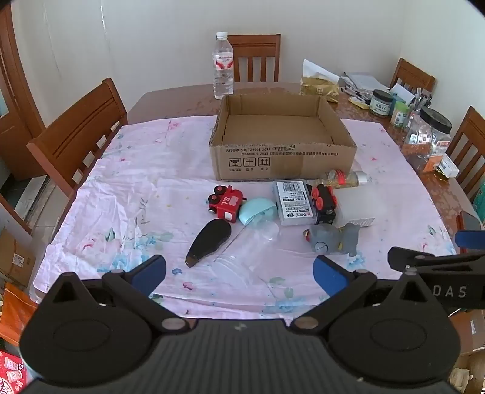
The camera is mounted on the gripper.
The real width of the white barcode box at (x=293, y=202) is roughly 5.1 cm.
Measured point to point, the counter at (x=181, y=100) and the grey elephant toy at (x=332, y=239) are 63.5 cm apart.
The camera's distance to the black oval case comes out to 30.5 cm.
